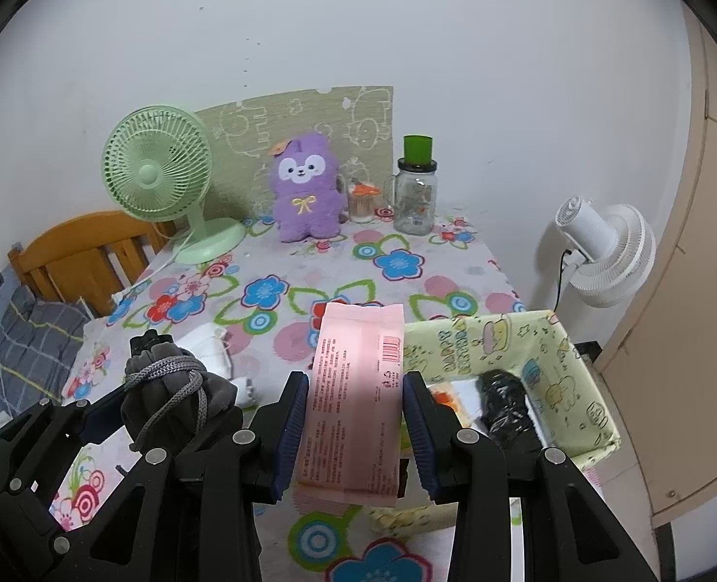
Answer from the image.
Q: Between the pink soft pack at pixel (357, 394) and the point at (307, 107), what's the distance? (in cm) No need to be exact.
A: 60 cm
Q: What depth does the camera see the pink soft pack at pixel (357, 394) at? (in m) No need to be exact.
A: 0.11 m
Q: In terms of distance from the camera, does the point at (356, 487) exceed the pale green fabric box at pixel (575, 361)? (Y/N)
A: N
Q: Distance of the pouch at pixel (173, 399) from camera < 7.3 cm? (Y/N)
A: N
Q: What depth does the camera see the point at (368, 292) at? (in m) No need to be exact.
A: 0.43 m
